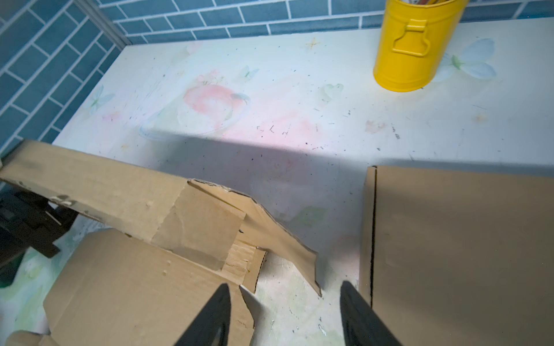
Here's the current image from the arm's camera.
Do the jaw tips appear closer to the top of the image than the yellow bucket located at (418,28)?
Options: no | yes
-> no
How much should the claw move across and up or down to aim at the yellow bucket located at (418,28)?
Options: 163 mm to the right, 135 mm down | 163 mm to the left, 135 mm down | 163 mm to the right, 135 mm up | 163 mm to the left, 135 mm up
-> 163 mm to the right, 135 mm up
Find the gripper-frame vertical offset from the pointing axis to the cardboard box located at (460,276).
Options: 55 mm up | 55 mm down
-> 55 mm down
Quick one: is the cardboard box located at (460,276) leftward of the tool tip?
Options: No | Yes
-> No
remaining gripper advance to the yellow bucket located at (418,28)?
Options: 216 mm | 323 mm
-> 216 mm
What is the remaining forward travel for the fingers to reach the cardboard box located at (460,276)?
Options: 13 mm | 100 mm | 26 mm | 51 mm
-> 51 mm
